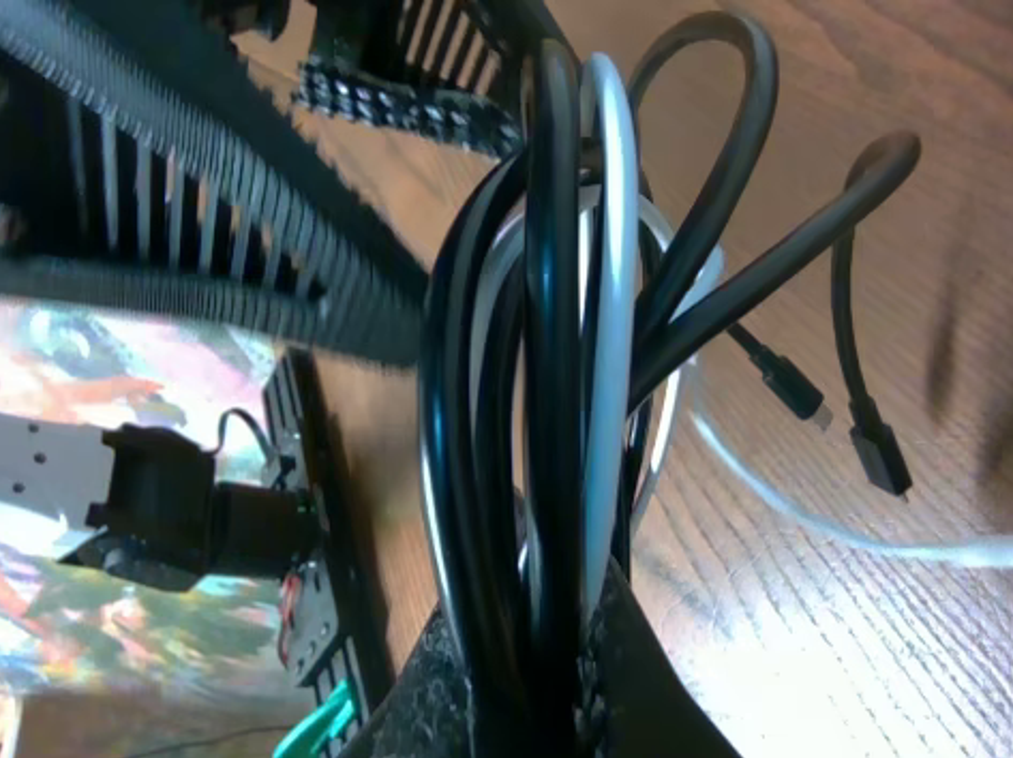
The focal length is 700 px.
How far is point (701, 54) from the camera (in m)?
0.340
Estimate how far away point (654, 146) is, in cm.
34.8
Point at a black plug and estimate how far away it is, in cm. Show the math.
Position in the image: (872, 435)
Edge pixels: (857, 401), (898, 496)
Size in the image = sqrt((898 - 857)^2 + (496 - 401)^2) = 103 px
True size ≈ 3.3 cm
Distance = focal length * true size / size in the image = 700 * 3.3 / 103 = 22.4 cm
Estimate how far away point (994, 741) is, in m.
0.185
